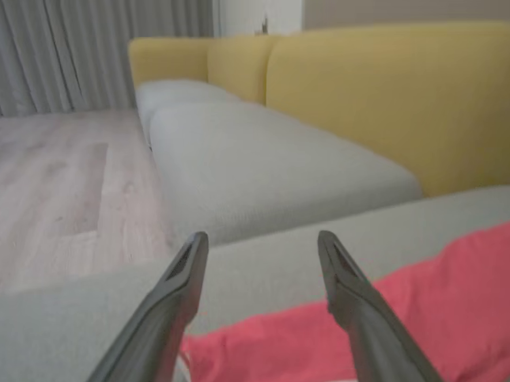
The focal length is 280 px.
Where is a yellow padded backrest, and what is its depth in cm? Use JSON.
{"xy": [435, 91], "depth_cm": 65.6}
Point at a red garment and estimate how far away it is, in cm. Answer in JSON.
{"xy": [479, 310], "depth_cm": 24.1}
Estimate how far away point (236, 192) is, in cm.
54.3
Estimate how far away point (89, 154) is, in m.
1.74
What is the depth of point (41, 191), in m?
1.29
